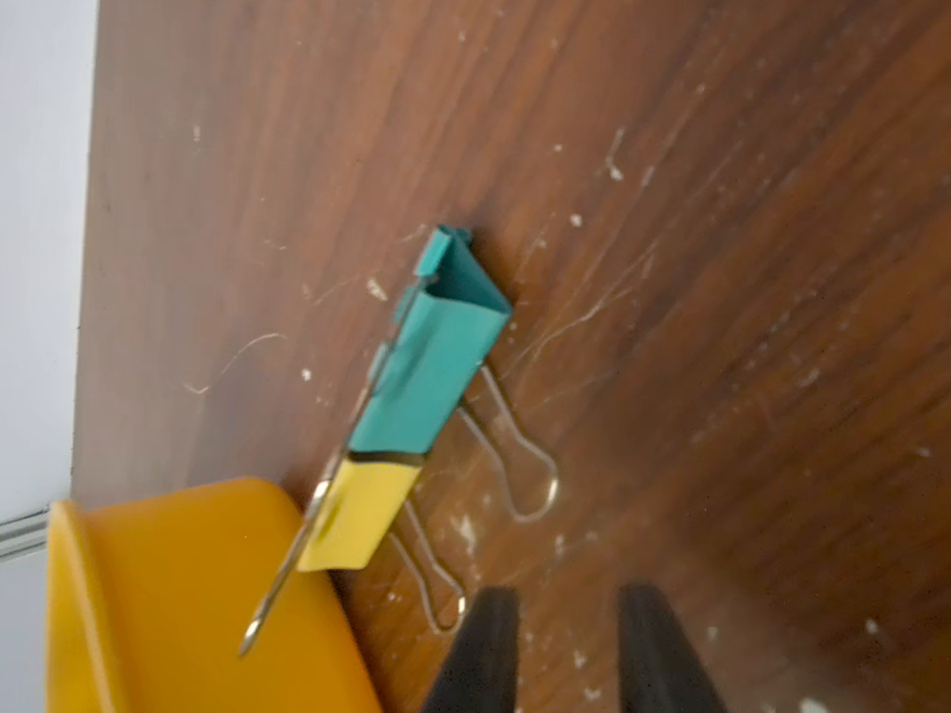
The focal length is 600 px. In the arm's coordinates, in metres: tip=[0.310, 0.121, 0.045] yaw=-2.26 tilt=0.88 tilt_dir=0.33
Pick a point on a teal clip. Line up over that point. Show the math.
Teal clip: at (451, 313)
Going straight down, the gripper lands at: (645, 561)
Error right in the picture ≈ -0.041 m
Error up in the picture ≈ 0.042 m
Picture right, in the arm's axes = (cos(yaw), sin(yaw)) = (cos(-2.26), sin(-2.26)) = (-0.636, -0.772)
Picture up, in the arm's axes = (-sin(yaw), cos(yaw)) = (0.772, -0.636)
Move = error right × picture right + error up × picture up = -0.041 × (-0.636, -0.772) + 0.042 × (0.772, -0.636) = (0.059, 0.005) m
Goal = tip + move = (0.310, 0.121) + (0.059, 0.005) = (0.369, 0.126) m
Distance to move = √(0.059² + 0.005²) = 0.059 m
Lined up to begin with (within 0.02 m)? 0.059 ≥ 0.02, so no
